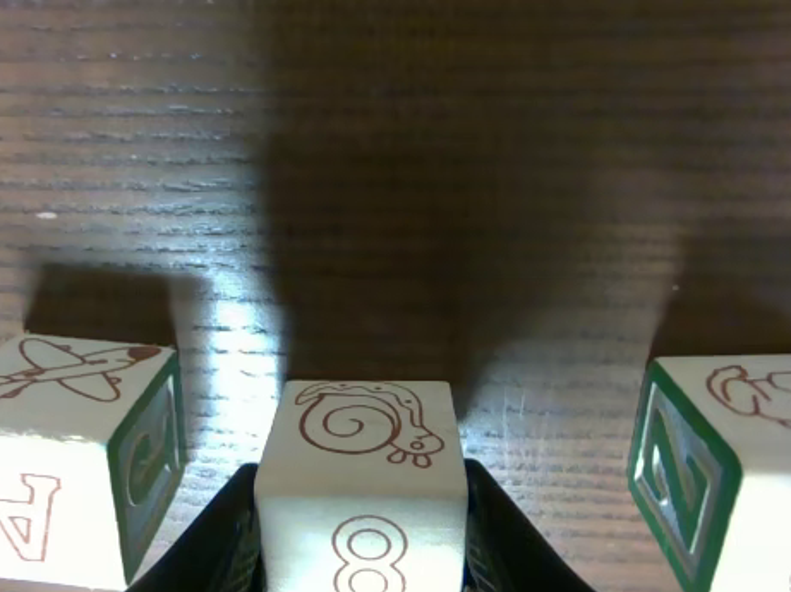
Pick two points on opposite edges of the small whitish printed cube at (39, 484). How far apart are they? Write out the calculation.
True size ≈ 3.9 cm
Endpoints: (31, 578), (53, 337)
Size in the image = sqrt((53 - 31)^2 + (578 - 337)^2) = 242 px
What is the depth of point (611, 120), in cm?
8.2
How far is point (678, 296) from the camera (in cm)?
9.2
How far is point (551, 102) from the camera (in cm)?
8.1
